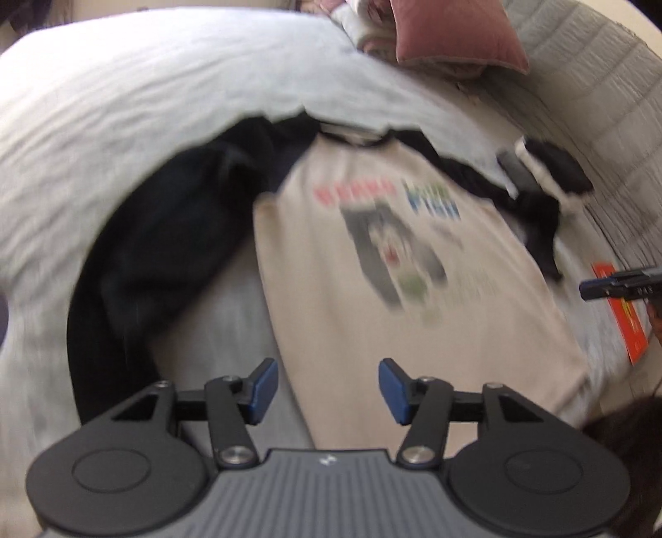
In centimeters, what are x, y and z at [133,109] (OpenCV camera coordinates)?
(-28.1, -26.3, 32.4)

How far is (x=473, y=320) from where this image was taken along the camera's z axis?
0.296 meters

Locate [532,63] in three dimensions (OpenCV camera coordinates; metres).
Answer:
(0.707, -0.790, 0.667)

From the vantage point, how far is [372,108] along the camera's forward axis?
0.506 m

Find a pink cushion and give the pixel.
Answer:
[454,32]

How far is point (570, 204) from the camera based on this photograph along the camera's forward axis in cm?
46.0

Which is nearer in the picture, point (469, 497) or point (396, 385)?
point (469, 497)

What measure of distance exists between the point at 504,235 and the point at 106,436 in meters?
0.485

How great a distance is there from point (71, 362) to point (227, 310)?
129mm

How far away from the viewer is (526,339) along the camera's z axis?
1.000 feet

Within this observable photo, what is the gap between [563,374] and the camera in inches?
11.53

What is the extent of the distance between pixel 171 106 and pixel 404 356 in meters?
0.443

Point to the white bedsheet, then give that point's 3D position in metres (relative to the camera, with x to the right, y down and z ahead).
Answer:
[145,103], at (-0.273, -0.282, 0.339)

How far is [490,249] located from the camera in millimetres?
367

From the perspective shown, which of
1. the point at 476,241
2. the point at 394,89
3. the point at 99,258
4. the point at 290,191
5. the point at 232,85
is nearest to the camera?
the point at 99,258

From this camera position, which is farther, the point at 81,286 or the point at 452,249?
the point at 452,249

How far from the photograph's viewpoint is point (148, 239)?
230 mm

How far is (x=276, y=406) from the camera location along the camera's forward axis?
0.203 metres

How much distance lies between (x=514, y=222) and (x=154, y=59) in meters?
0.768

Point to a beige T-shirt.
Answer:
(372, 289)
